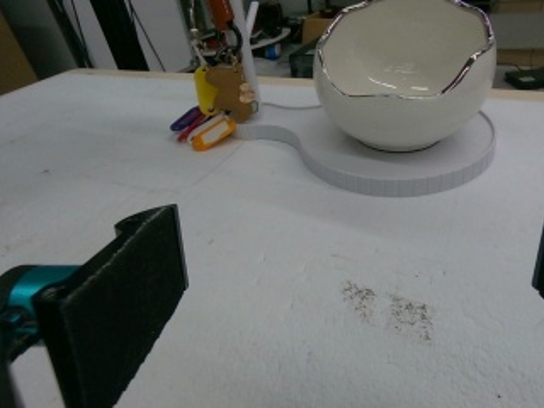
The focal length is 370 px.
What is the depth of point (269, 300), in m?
0.207
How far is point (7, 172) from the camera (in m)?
0.358
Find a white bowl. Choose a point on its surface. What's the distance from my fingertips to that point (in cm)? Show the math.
Where the fingertips would meet: at (348, 225), depth ≈ 11.2 cm
White bowl: at (405, 56), depth ≈ 32.0 cm
Forward = object depth − fingertip depth = 32.0 − 11.2 = 20.8 cm
Right of the fingertips ≈ 6.6 cm
Down from the fingertips ≈ -13.4 cm
Straight-line distance = √(forward² + right² + down²) = √(20.8² + 6.6² + (-13.4)²) = 25.6 cm
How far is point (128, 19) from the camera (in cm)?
118.5
